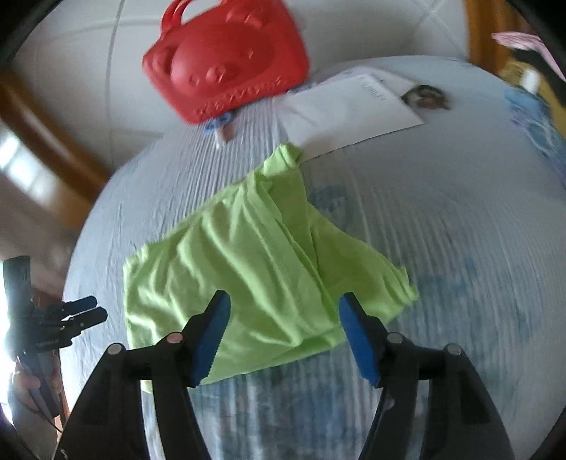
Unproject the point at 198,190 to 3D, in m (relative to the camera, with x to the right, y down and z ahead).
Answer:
(-0.139, -0.079, 0.324)

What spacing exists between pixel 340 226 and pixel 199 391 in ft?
0.755

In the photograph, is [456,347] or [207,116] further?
[207,116]

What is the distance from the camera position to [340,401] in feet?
0.454

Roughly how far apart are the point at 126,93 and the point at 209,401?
820mm

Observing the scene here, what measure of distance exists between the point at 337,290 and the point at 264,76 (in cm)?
40.1

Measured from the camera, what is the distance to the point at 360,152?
24.3 centimetres

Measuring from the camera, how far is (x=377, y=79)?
1.033 ft

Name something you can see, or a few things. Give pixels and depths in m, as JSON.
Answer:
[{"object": "red bag", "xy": [226, 60], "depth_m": 0.272}]

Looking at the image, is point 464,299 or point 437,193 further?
point 437,193

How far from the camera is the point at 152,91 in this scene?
1.551ft

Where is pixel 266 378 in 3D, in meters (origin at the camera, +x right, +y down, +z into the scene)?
(-0.017, 0.125, 0.167)

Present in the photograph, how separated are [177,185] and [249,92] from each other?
0.753 feet

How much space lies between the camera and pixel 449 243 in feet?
0.528

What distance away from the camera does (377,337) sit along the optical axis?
0.248 feet

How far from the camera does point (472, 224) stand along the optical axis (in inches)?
6.18

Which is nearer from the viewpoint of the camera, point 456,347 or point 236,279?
point 456,347

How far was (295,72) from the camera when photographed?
0.339 metres
